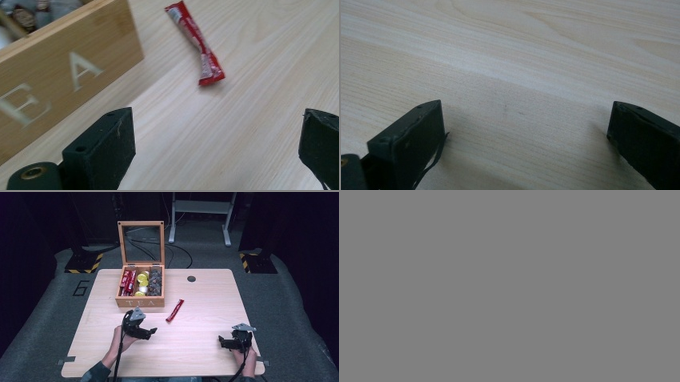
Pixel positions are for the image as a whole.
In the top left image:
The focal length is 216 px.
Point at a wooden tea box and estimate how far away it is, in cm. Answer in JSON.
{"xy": [48, 83], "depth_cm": 17.0}
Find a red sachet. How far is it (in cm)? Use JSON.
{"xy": [196, 40], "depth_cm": 24.3}
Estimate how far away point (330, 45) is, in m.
0.25
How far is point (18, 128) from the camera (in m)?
0.17
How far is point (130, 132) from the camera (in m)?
0.09
